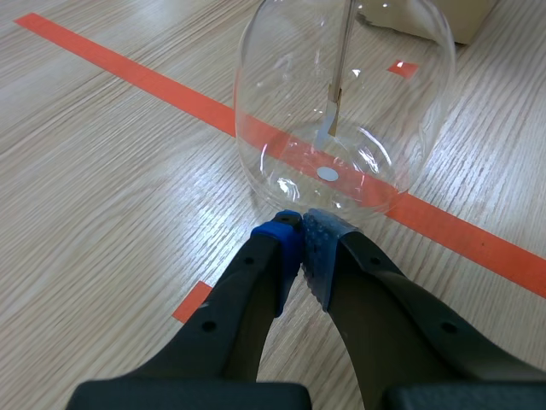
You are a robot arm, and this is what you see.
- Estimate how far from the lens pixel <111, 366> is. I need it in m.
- Close to 0.14 meters.
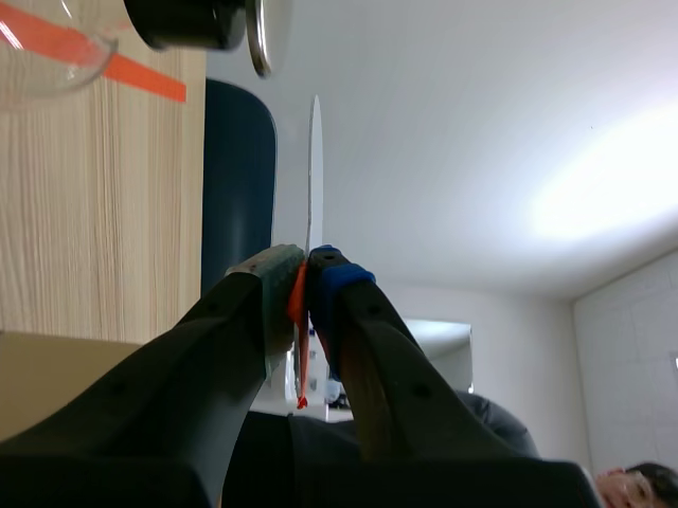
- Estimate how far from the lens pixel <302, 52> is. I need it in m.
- Close to 1.10 meters.
